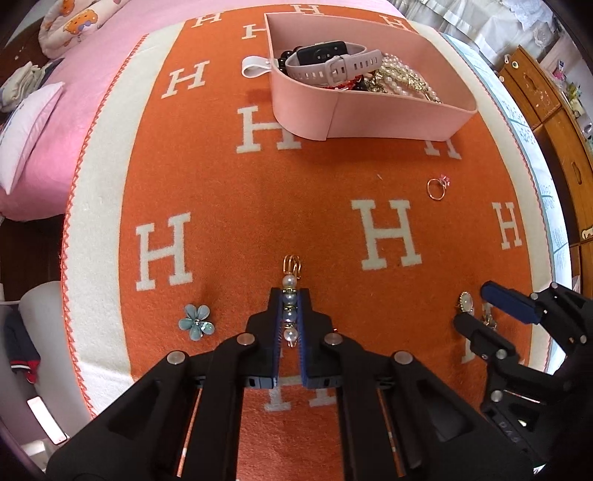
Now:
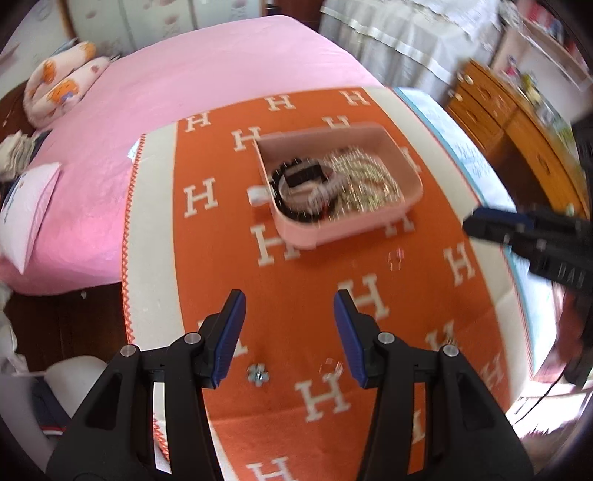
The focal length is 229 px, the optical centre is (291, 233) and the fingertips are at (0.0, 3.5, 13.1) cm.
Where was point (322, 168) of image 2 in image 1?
[348, 47]
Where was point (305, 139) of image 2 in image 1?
[329, 23]
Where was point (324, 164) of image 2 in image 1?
[351, 44]
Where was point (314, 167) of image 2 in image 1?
[337, 45]
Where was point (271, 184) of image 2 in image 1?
[277, 59]
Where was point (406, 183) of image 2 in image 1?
[455, 102]
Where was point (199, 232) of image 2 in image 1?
[173, 112]
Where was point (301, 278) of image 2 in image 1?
[297, 178]
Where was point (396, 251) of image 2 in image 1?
[438, 177]
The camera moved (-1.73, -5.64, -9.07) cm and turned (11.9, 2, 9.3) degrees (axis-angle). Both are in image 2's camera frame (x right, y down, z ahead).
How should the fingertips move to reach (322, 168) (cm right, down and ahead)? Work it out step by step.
Match in image 1: (348, 47)
Lens distortion: too large to triangulate
Depth by eye ≈ 27.9 cm
Right of the camera ≈ 4.0 cm
Down from the camera ≈ -8.3 cm
Offset = (right, down, depth) - fingertips = (4.0, -8.3, 27.9) - (0.0, 3.5, 13.1) = (4.0, -11.8, 14.8) cm
Between the fingers? no
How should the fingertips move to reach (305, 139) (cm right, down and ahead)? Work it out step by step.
Match in image 1: (329, 23)
Lens distortion: too large to triangulate
Depth by eye ≈ 29.8 cm
Right of the camera ≈ 2.0 cm
Down from the camera ≈ -13.1 cm
Offset = (right, down, depth) - fingertips = (2.0, -13.1, 29.8) - (0.0, 3.5, 13.1) = (2.0, -16.6, 16.7) cm
Between the fingers? no
